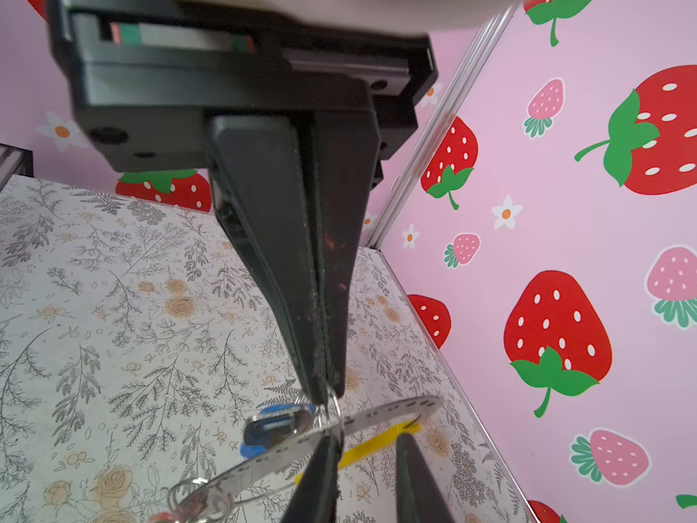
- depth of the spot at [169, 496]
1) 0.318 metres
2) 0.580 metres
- 1)
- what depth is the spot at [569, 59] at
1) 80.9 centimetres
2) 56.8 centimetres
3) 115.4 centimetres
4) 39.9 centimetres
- 2)
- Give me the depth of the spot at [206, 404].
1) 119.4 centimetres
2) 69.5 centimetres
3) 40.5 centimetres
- 3)
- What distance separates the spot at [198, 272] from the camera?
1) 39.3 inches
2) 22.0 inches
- 2)
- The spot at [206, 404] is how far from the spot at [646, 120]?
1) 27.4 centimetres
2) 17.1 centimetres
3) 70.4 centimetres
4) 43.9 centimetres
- 3)
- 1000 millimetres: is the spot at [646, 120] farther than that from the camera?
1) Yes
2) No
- 2)
